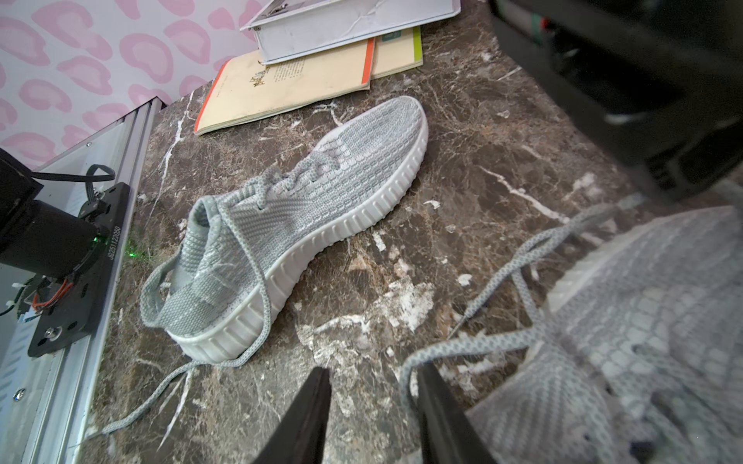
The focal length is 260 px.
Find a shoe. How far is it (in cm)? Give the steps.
Position in the image: (300, 210)
Endpoints: (166, 329), (407, 96)
Size in pixels = √((407 − 166)² + (329 − 96)²) = 335 px
True size ≈ 23.3 cm
Depth = focal length × true size / size in pixels = 260 × 23.3 / 335 = 18.1 cm
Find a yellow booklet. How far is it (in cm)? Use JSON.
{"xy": [254, 91], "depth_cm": 35.6}
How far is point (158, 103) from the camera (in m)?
0.48
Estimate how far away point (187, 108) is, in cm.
42.5
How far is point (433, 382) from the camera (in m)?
0.08
